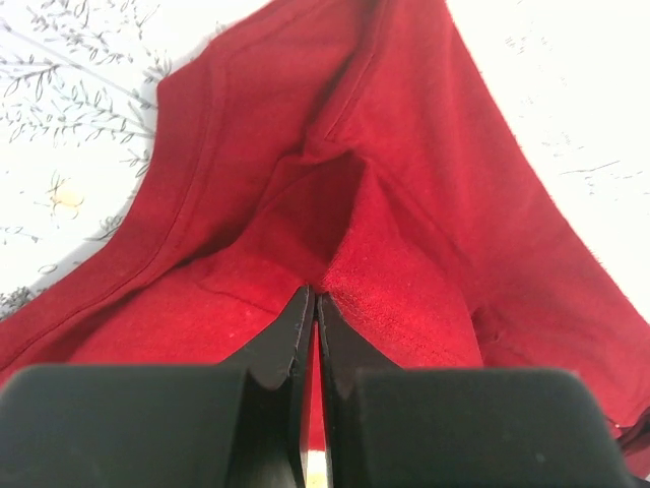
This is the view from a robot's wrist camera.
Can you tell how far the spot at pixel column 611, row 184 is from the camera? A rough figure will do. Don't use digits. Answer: two hundred fifty-nine millimetres
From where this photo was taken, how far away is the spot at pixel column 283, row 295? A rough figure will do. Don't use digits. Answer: two hundred two millimetres
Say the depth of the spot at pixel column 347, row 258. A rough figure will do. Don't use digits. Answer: one hundred fifty-six millimetres
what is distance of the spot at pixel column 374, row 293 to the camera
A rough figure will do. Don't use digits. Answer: one hundred sixty-seven millimetres
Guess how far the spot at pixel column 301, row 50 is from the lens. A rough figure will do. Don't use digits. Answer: one hundred forty-nine millimetres
